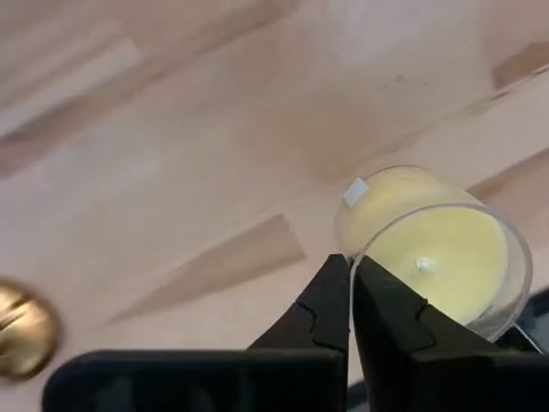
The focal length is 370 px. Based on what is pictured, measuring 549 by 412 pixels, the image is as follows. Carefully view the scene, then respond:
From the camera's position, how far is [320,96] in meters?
0.178

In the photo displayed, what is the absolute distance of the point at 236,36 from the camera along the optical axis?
16.7cm

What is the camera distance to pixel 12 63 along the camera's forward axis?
16.7cm

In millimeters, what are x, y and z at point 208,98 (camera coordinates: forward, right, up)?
(176, -30, 49)

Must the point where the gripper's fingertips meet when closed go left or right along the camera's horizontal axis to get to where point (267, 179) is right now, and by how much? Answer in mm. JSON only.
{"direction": "left", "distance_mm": 25}

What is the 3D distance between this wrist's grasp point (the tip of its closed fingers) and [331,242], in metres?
0.100

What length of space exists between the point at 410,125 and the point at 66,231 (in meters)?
0.182

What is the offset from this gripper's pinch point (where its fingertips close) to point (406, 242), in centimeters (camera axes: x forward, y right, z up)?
(0.8, 2.1, 0.8)

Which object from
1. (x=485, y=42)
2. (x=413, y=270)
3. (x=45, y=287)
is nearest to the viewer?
(x=413, y=270)

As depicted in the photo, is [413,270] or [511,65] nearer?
[413,270]

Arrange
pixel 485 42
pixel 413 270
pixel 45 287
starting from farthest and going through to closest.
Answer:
pixel 45 287 > pixel 485 42 > pixel 413 270

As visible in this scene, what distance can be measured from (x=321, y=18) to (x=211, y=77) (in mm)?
57

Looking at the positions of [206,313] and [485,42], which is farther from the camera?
[206,313]

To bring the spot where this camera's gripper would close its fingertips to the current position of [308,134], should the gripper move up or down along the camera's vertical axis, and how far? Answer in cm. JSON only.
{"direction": "up", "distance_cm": 5.6}

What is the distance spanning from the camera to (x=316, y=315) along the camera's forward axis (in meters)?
0.067

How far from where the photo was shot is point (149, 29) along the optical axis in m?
0.164

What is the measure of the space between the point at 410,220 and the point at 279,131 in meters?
0.089

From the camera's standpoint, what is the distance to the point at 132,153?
0.183 m

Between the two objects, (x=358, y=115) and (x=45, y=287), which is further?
(x=45, y=287)

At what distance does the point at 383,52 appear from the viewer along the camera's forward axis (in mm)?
172

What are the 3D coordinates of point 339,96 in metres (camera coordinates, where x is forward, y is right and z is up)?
(0.178, 0.032, 0.053)

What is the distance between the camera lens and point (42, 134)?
0.583ft

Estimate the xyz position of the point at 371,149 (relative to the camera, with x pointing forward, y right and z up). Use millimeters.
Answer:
(189, 50, 29)

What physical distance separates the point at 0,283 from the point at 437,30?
0.250 metres

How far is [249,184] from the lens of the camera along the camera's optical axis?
7.56 inches

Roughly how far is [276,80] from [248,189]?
55 millimetres

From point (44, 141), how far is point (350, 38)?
0.485 feet
